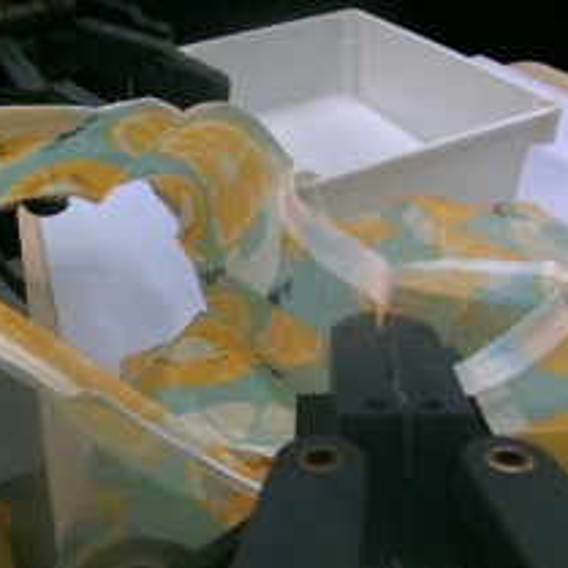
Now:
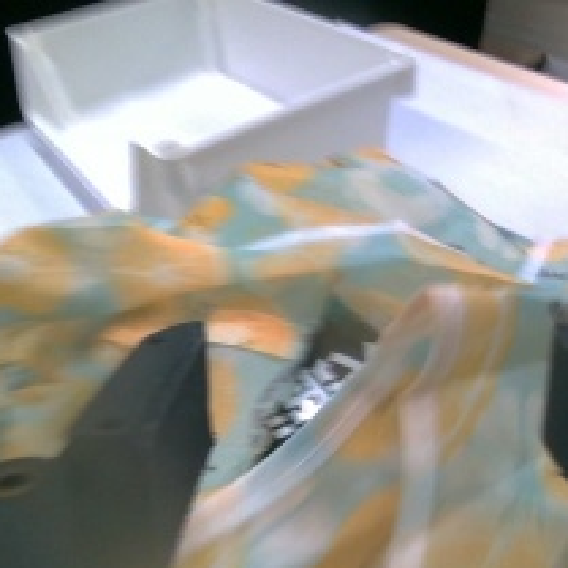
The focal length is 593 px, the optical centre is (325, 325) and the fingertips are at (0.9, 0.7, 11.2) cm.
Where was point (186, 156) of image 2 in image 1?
[322, 185]
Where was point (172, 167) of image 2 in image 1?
[307, 192]
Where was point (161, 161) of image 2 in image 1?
[298, 187]
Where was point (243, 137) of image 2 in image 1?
[381, 171]
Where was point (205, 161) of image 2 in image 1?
[339, 193]
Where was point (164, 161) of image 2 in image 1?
[300, 188]
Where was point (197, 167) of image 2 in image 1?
[331, 197]
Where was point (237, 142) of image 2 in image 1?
[374, 176]
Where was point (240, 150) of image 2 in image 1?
[374, 185]
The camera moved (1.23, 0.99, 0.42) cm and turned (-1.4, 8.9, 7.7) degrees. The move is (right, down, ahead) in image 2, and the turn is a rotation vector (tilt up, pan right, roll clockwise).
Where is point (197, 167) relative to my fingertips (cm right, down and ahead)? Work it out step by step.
Same point in image 1: (331, 197)
Lens distortion: small
Corrected for the turn = (331, 197) rotated by (1.4, -8.9, -7.7) degrees = (220, 187)
Disparity in x = 220 − 197 = 23 px
Pixels from centre = 220 − 325 = -105 px
Depth = (focal length × move right − pixels from centre × move ahead) ÷ disparity = (593 × 1.23 − (-105) × 0.42) ÷ 23 = (729.39 − (-44.1)) ÷ 23 = 773.49 ÷ 23 = 33.6 cm
Right of the camera = (x − centre x) × depth ÷ focal length = (197 − 325) × 33.6 ÷ 593 = -7.3 cm
Down from the camera = (y − centre y) × depth ÷ focal length = (167 − 325) × 33.6 ÷ 593 = -9.0 cm
From the fingertips = (right, down, depth) − fingertips = (-7.3, -9.0, 33.6) − (0.9, 0.7, 11.2) = (-8.2, -9.7, 22.4) cm
If I closed now, would that point be between the fingertips? no
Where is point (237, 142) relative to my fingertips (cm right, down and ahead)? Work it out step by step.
Same point in image 1: (374, 176)
Lens distortion: small
Corrected for the turn = (374, 176) rotated by (1.4, -8.9, -7.7) degrees = (260, 161)
Disparity in x = 260 − 237 = 23 px
Pixels from centre = 260 − 325 = -65 px
Depth = (focal length × move right − pixels from centre × move ahead) ÷ disparity = (593 × 1.23 − (-65) × 0.42) ÷ 23 = (729.39 − (-27.3)) ÷ 23 = 756.69 ÷ 23 = 32.9 cm
Right of the camera = (x − centre x) × depth ÷ focal length = (237 − 325) × 32.9 ÷ 593 = -4.9 cm
Down from the camera = (y − centre y) × depth ÷ focal length = (142 − 325) × 32.9 ÷ 593 = -10.2 cm
From the fingertips = (right, down, depth) − fingertips = (-4.9, -10.2, 32.9) − (0.9, 0.7, 11.2) = (-5.8, -10.9, 21.7) cm
If I closed now, would that point be between the fingertips? no
